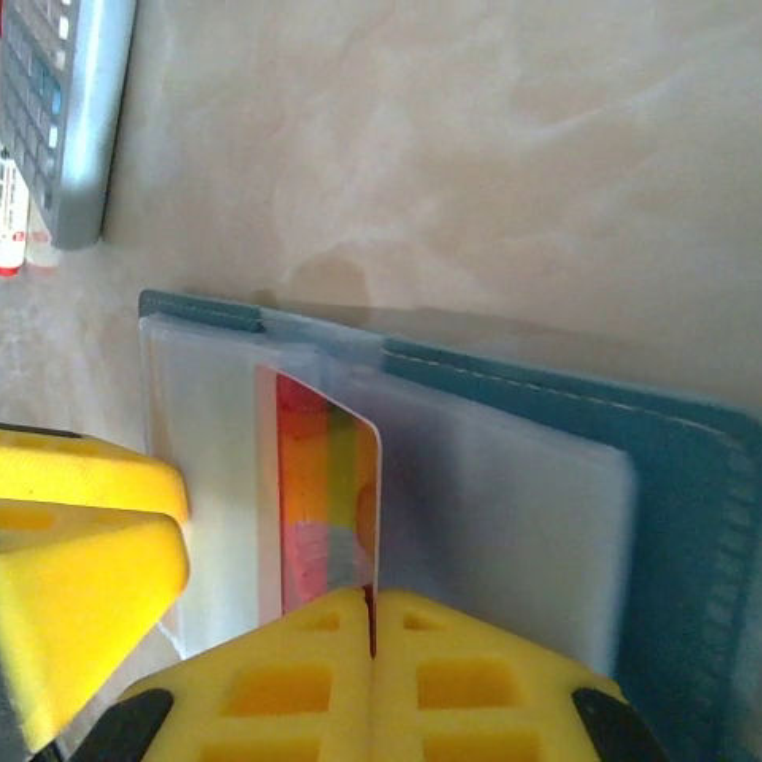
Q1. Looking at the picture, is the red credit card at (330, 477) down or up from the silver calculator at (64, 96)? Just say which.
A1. down

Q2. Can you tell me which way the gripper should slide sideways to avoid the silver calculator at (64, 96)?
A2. right

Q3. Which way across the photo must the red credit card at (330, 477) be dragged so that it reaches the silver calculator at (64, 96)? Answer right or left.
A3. left

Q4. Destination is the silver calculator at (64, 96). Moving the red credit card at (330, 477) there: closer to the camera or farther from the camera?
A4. farther

